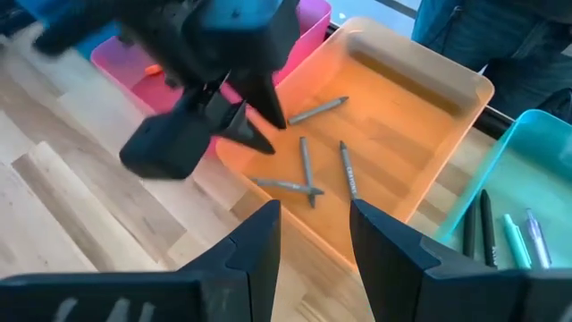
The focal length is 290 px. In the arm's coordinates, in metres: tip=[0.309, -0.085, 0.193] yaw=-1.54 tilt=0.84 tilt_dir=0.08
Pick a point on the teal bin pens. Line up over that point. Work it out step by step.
Teal bin pens: pixel (513, 234)
Where the gripper would land: (313, 275)
Offset right in the image ≈ 0.208 m
Offset up in the image ≈ 0.037 m
Image right, in the arm's axes = (cos(yaw), sin(yaw)) = (cos(-1.54), sin(-1.54)) = (0.031, -1.000)
Image up, in the arm's axes = (-sin(yaw), cos(yaw)) = (1.000, 0.031)
Move = offset right · image right + offset up · image up = 0.208 · (0.031, -1.000) + 0.037 · (1.000, 0.031) = (0.043, -0.207) m
Goal = tip + move = (0.309, -0.085) + (0.043, -0.207) = (0.352, -0.292) m
Length of the move = √(0.043² + (-0.207)²) = 0.211 m
Already lined up (within 0.02 m)? 0.211 ≥ 0.02, so no
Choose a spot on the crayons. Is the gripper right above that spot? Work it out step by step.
Crayons: pixel (307, 170)
Where the gripper would land: (313, 275)
Offset right in the image ≈ -0.004 m
Offset up in the image ≈ 0.114 m
Image right, in the arm's axes = (cos(yaw), sin(yaw)) = (cos(-1.54), sin(-1.54)) = (0.031, -1.000)
Image up, in the arm's axes = (-sin(yaw), cos(yaw)) = (1.000, 0.031)
Move = offset right · image right + offset up · image up = -0.004 · (0.031, -1.000) + 0.114 · (1.000, 0.031) = (0.114, 0.008) m
Goal = tip + move = (0.309, -0.085) + (0.114, 0.008) = (0.423, -0.077) m
Length of the move = √(0.114² + 0.008²) = 0.114 m
Lined up (within 0.02 m)? 0.114 ≥ 0.02, so no
